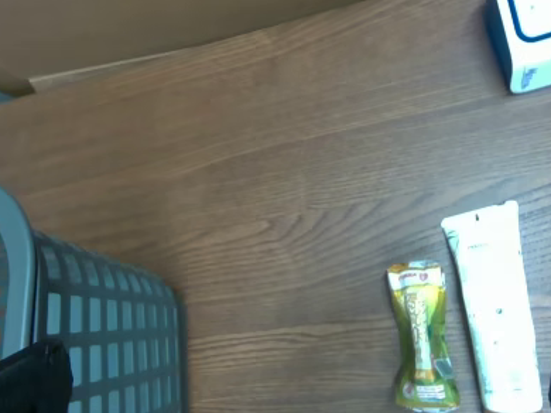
Align with the white tube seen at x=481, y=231: left or right?
Right

Approach-axis distance from fingertips to the white tube, please. (Unit: mm)
317 mm

